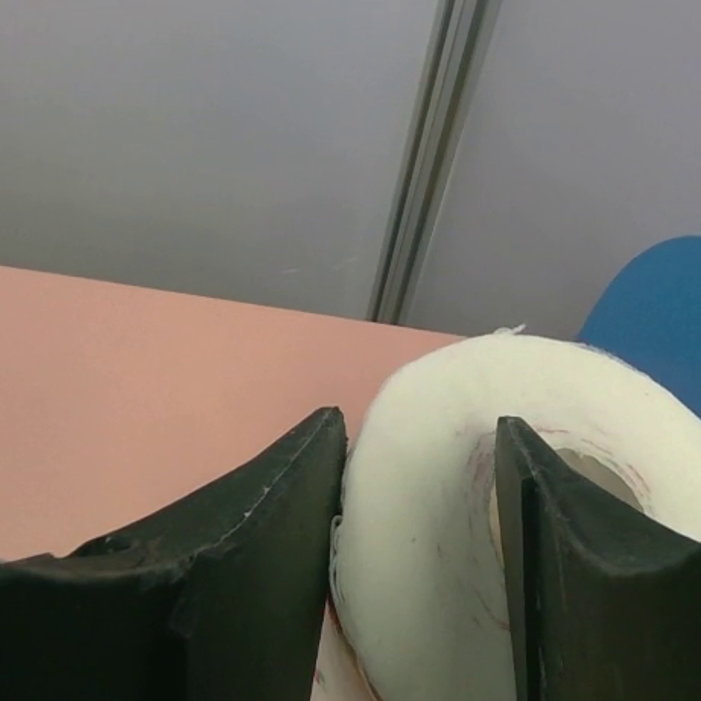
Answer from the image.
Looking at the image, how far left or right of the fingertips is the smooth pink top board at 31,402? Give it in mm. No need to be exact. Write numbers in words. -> left one hundred fifty-seven millimetres
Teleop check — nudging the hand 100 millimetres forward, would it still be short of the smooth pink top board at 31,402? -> no
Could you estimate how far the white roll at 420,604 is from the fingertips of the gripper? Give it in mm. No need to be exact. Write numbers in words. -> forty millimetres
